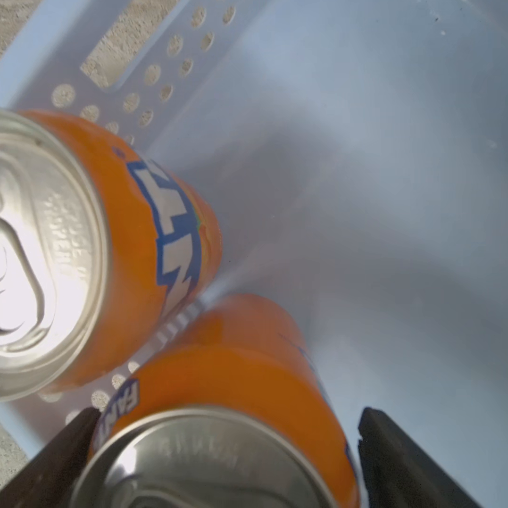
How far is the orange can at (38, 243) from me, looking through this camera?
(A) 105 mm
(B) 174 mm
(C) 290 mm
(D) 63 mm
D

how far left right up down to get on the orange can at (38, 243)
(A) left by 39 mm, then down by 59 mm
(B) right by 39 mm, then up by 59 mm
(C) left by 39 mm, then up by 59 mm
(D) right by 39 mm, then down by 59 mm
C

